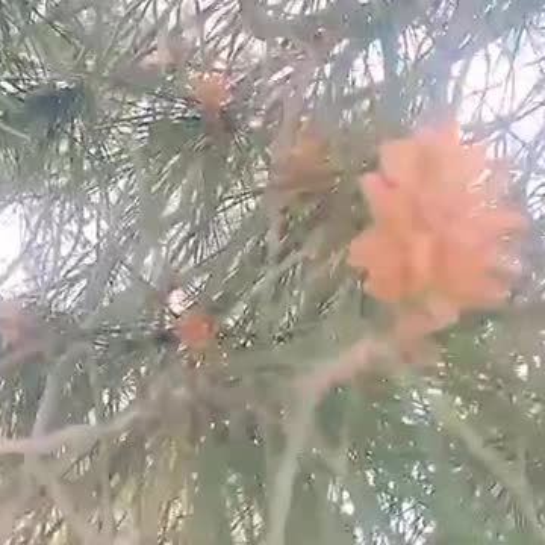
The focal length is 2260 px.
To pick up the orange pine cone near 435,229, how wide is it across? In cm, please. Roughly is fine. Reply in plain English.
Answer: Measured across, the orange pine cone near 435,229 comes to 6 cm.
The orange pine cone near 435,229 is how far from the camera? In cm, please. Roughly is fine. Reply in plain English.
Answer: The z-distance from the camera to the orange pine cone near 435,229 is 77 cm.
